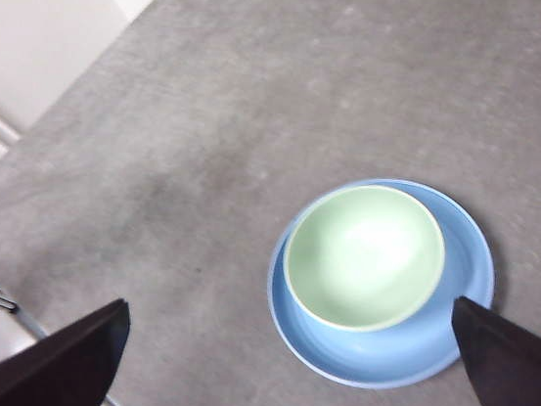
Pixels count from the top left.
Camera-to-pixel (163, 90) range? Roughly is fine. Don't use digits. -> Seven hundred nine millimetres.
please estimate depth for pixel (165, 217)
Roughly is fine. Don't use digits. -> Five hundred sixty-one millimetres.
Distance to pixel (148, 375) exceeds distance to pixel (435, 298) by how much? Roughly is fine. Don't use digits. -> Sixty-eight millimetres.
